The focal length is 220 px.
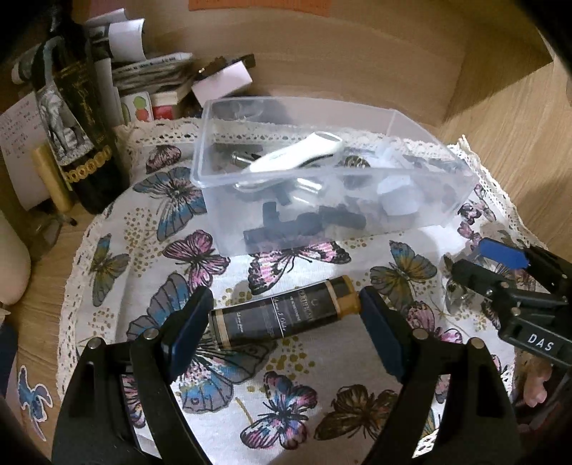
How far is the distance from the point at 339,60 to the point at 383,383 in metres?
0.408

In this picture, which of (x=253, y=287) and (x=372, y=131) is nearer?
(x=253, y=287)

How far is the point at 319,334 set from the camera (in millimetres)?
129

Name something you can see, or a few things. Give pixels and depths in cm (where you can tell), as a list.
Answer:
- dark wine bottle [75,118]
- clear plastic bin [322,179]
- gold cap [350,303]: 10.5 cm

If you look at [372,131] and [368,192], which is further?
[372,131]

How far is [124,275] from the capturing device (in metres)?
0.133

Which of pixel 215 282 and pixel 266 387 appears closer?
pixel 266 387

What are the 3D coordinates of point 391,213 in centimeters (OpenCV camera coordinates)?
(8.7, -1.5, 16.6)

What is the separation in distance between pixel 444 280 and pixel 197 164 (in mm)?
220

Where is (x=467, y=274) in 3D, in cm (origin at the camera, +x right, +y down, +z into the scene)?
(13.2, 3.1, 11.8)

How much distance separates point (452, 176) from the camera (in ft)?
0.478

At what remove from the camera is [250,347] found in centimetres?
11.9

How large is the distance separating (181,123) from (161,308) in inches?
7.82

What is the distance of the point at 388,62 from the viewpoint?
0.885ft

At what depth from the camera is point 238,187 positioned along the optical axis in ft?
0.362

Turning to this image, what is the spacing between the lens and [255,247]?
15.7cm

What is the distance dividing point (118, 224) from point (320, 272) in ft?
0.610

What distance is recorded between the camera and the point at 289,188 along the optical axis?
0.120 metres
